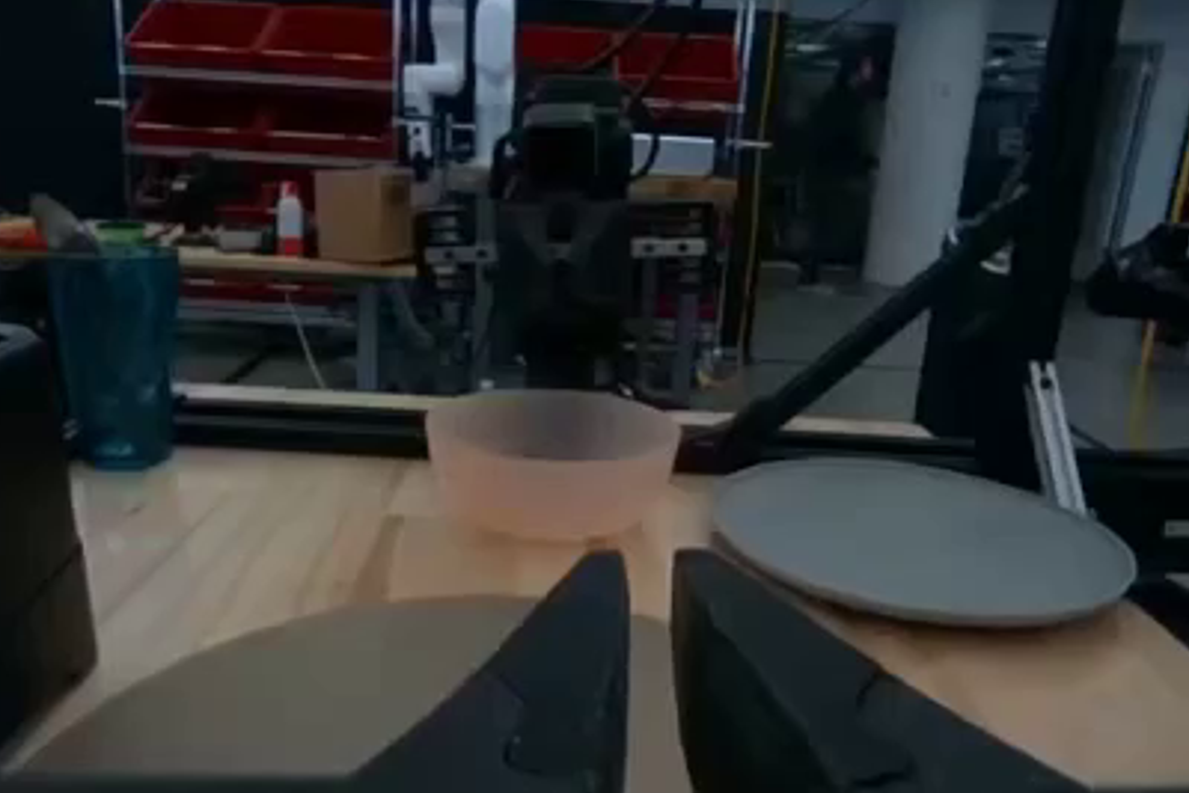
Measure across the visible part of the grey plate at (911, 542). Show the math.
Actual size ≈ 26.6 cm
Opposite edges: (714, 503), (1128, 585)
Size in the image = sqrt((1128 - 714)^2 + (585 - 503)^2) = 422 px
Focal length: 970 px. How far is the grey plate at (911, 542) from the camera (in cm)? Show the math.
Depth = focal length * actual size / size in the image = 970 * 26.6 / 422 = 61.1 cm
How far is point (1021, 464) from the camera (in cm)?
77.5
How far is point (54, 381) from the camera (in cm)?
43.3
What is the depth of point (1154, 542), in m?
0.790
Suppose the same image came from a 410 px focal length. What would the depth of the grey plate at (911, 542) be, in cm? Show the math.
Depth = focal length * actual size / size in the image = 410 * 26.6 / 422 = 25.8 cm
